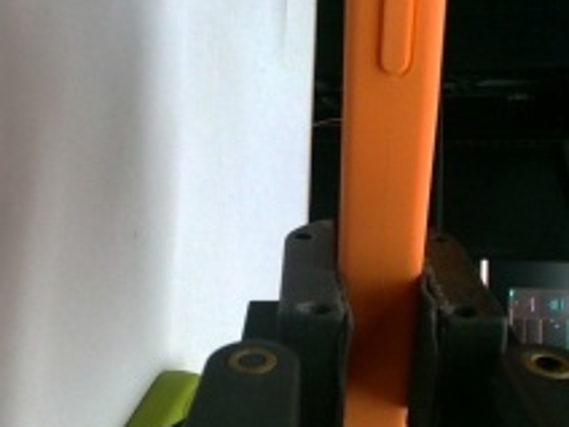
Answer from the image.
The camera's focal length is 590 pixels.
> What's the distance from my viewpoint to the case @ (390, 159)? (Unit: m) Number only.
0.078
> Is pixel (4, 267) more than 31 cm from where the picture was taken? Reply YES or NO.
NO.
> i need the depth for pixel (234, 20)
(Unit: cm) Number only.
31.1
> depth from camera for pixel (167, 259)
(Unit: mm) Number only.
234
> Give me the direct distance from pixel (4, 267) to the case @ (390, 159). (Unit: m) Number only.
0.108
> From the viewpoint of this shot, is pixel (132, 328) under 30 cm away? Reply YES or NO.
YES.
